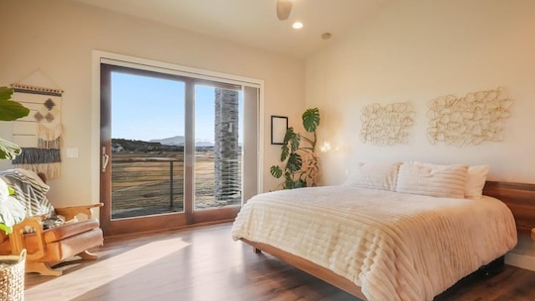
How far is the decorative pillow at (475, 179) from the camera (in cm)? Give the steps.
Edge pixels: (479, 165), (474, 198)
Physical span ≈ 35.2 cm
Span in the image = √((479 - 474)² + (198 - 165)²) = 33 px
Focal length ≈ 290 px
Depth = focal length · physical span / span in the image = 290 · 35.2 / 33 = 309.3 cm
